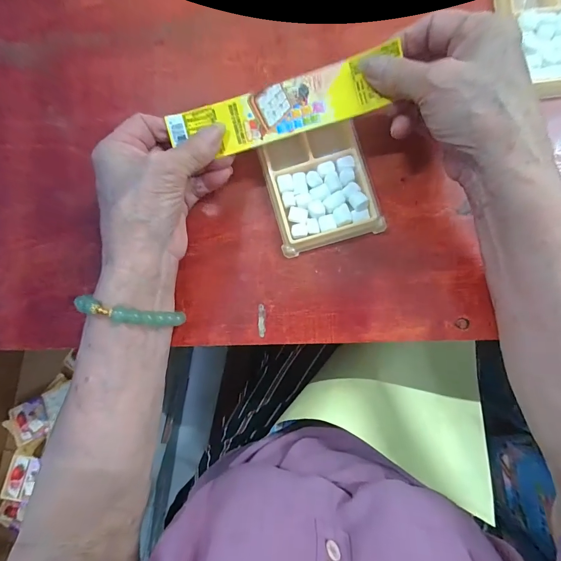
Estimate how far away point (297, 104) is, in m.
0.226
